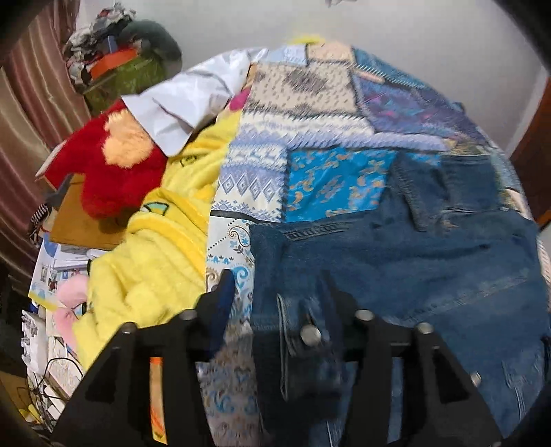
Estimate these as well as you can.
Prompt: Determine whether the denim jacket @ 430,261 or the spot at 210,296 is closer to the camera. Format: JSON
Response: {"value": "spot at 210,296"}

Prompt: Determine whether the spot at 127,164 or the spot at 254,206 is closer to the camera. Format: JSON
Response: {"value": "spot at 254,206"}

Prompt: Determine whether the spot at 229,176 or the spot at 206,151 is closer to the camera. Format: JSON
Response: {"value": "spot at 229,176"}

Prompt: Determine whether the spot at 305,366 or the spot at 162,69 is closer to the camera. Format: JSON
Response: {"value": "spot at 305,366"}

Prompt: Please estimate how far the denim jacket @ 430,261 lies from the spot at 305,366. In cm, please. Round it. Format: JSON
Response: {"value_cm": 18}

